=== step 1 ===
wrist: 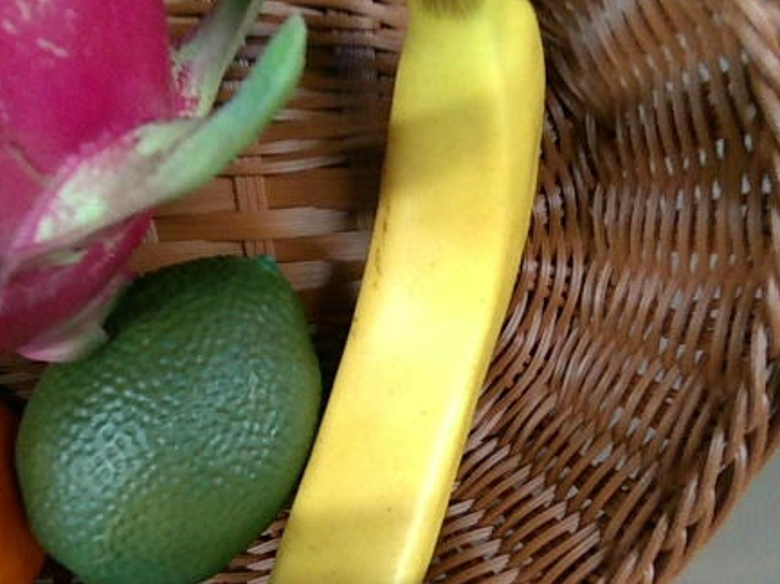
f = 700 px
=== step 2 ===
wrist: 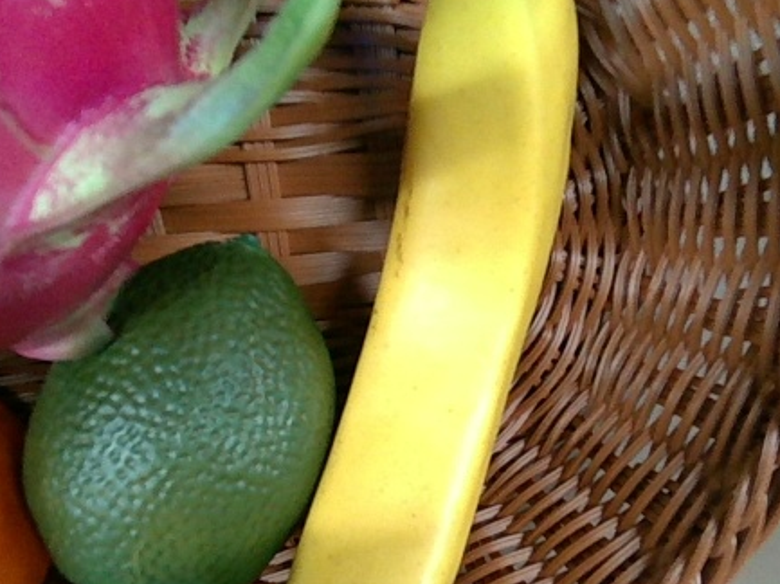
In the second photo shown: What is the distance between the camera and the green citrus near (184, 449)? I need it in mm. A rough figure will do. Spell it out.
one hundred thirty-six millimetres

